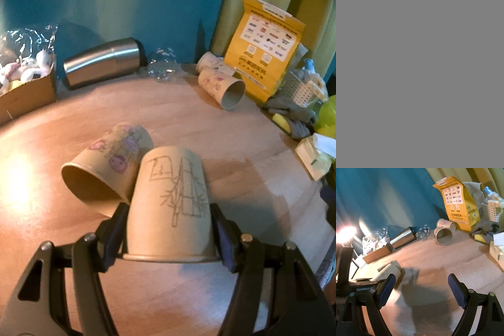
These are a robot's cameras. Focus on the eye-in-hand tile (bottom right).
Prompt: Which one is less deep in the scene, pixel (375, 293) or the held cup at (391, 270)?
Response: Pixel (375, 293), it seems.

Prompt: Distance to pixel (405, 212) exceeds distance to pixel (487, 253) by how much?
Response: by 27.1 centimetres

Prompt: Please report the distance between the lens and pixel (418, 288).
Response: About 21.7 centimetres from the camera.

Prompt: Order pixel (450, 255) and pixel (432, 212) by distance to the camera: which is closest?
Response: Pixel (450, 255) is in front.

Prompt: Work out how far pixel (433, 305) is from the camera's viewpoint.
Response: Maybe 15.8 centimetres.

